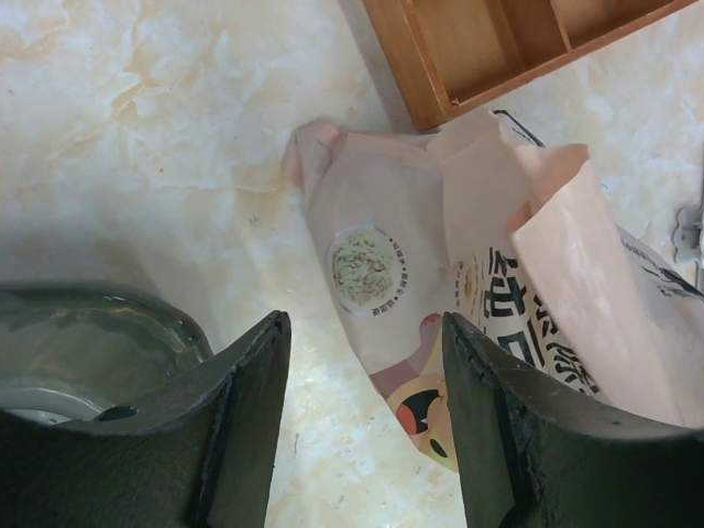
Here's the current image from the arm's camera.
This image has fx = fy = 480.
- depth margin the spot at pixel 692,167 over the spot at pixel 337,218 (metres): 0.10
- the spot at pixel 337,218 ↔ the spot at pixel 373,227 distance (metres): 0.03
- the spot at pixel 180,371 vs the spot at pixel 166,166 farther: spot at pixel 166,166
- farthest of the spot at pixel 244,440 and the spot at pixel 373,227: spot at pixel 373,227
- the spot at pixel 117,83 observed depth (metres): 0.27
